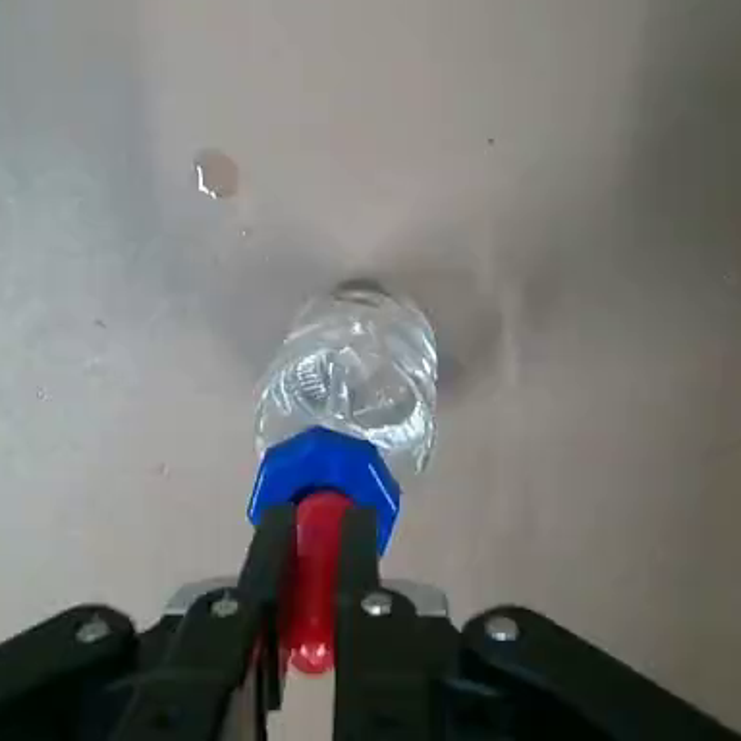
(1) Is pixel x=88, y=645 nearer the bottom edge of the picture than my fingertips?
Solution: Yes.
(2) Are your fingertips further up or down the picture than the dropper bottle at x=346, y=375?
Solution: In the picture, the fingertips appear further down.
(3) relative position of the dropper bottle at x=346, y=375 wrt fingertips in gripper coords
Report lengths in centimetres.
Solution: Go 0.3cm to the right, 2.1cm up and 5.9cm forward.
